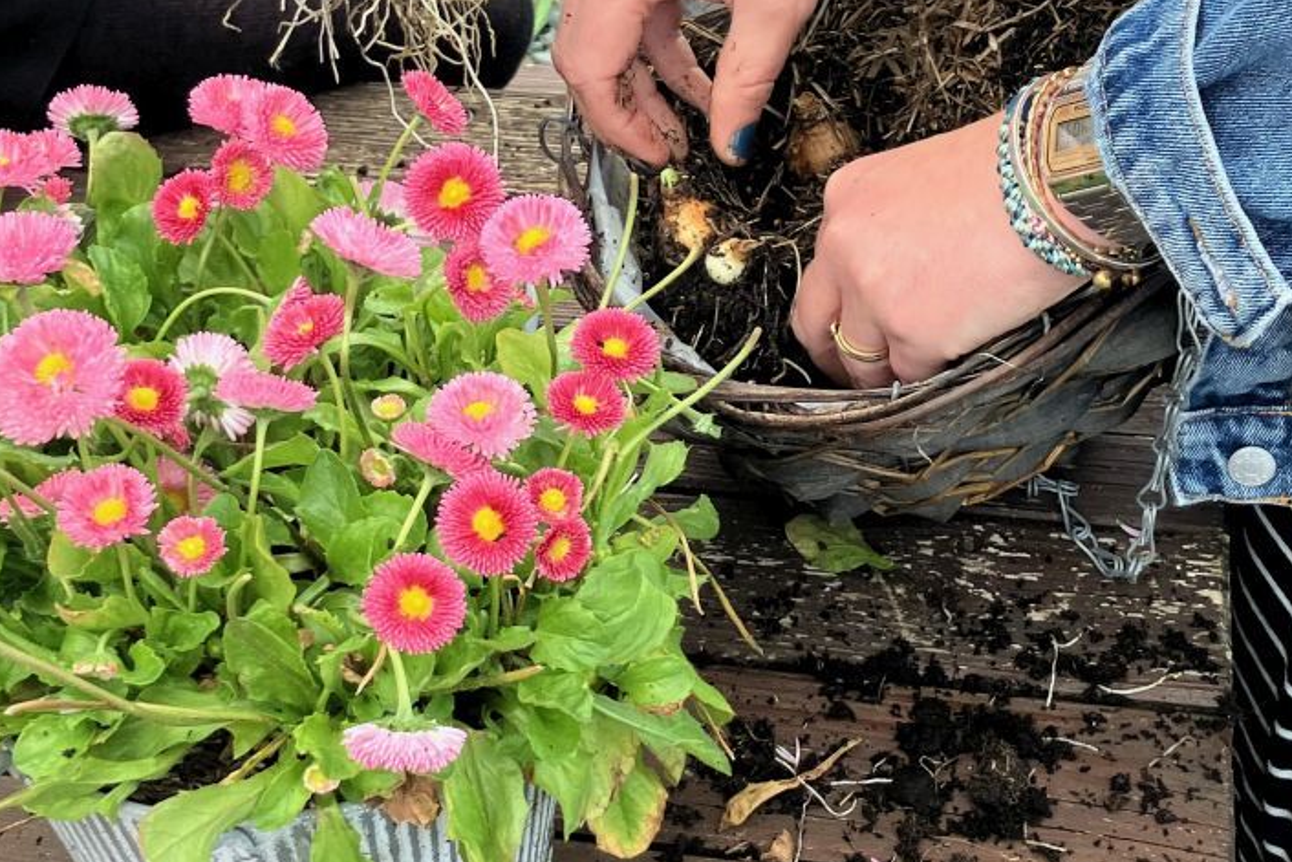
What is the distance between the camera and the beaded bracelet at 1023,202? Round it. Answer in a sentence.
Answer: From where the picture was taken, the beaded bracelet at 1023,202 is about 66 cm away.
